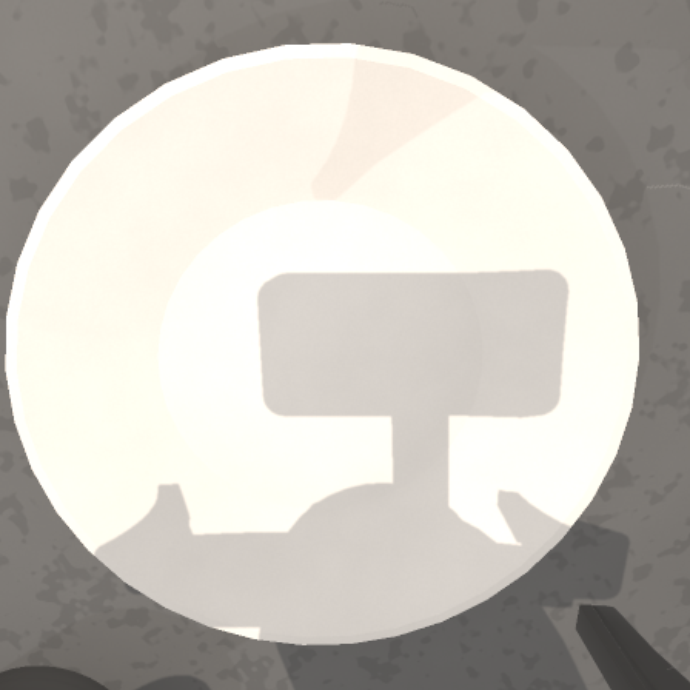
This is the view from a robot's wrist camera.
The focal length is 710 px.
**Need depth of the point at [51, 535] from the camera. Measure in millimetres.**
Roughly 233mm

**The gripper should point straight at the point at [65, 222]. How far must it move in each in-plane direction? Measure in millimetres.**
Left: 56mm, up: 49mm

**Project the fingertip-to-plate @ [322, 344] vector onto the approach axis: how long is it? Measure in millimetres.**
Roughly 109mm

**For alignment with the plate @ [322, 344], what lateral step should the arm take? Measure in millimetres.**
Right: 10mm

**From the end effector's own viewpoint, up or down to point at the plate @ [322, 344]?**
Up

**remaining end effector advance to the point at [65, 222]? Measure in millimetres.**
Roughly 91mm

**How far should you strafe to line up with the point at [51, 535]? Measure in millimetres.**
Left: 79mm

